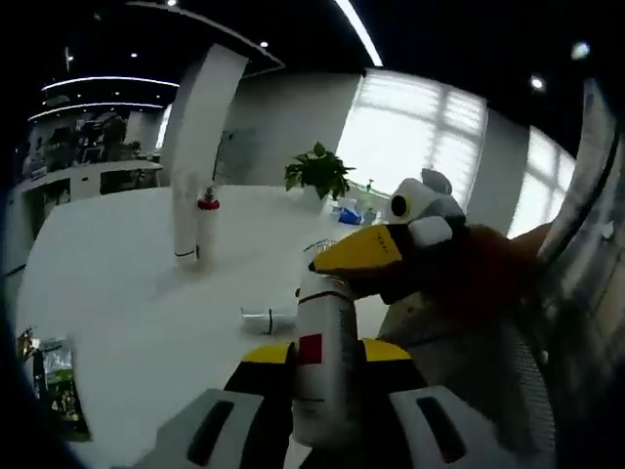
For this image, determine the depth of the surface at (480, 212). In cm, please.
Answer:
188.0 centimetres
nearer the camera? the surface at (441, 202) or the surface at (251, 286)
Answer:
The surface at (441, 202)
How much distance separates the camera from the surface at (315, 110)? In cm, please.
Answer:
241.5 centimetres
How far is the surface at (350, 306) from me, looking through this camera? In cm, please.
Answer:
10.7 centimetres
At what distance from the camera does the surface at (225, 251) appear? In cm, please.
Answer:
44.2 centimetres
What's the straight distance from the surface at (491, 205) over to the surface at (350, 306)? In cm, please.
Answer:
267.1 centimetres
